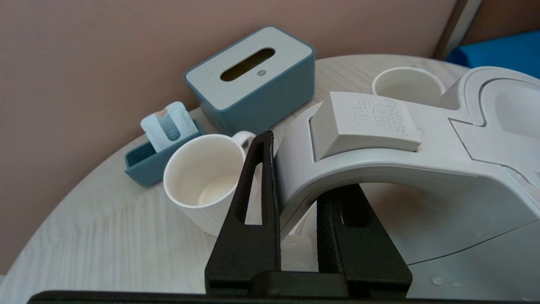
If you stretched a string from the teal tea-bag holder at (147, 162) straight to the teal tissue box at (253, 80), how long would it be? approx. 18.6 centimetres
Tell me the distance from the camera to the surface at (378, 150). approx. 8.3 centimetres
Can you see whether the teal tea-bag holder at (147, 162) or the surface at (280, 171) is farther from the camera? the teal tea-bag holder at (147, 162)
